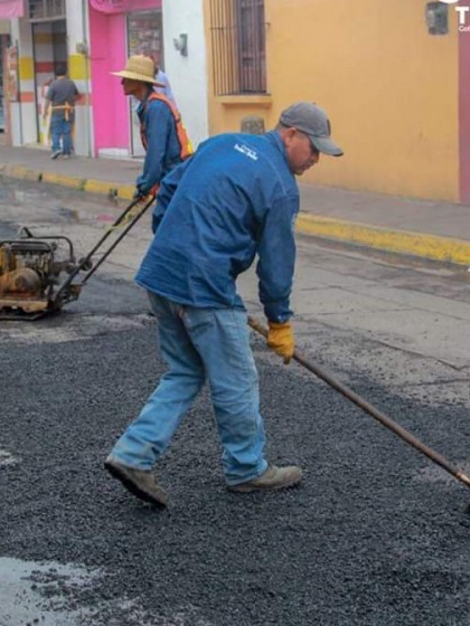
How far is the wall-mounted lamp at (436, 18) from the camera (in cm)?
1349.2
